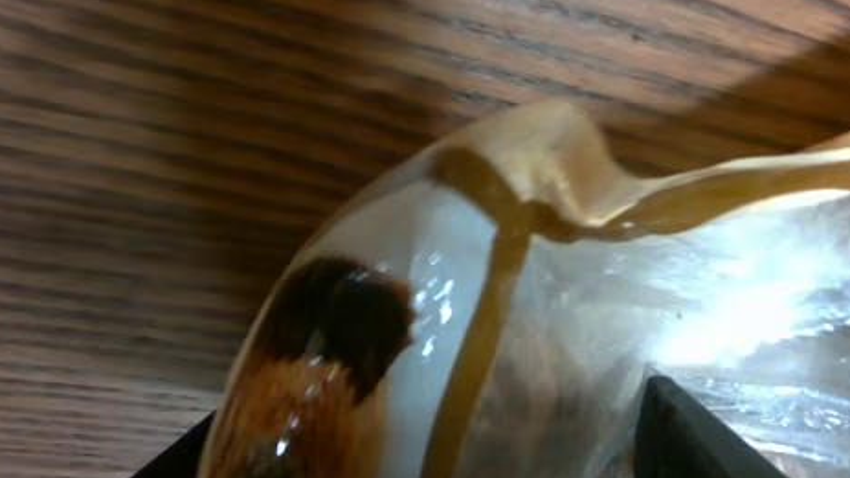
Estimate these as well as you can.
How far sideways must you move the gripper to be aligned with the snack bag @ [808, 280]?
[A] left 0.055 meters
[B] right 0.055 meters
=> [B] right 0.055 meters
how far do I still have to push forward to be even with the snack bag
=> 0.005 meters
vertical distance from gripper axis to the snack bag (end-effector frame)?
[A] up 0.022 meters
[B] down 0.022 meters
=> [A] up 0.022 meters
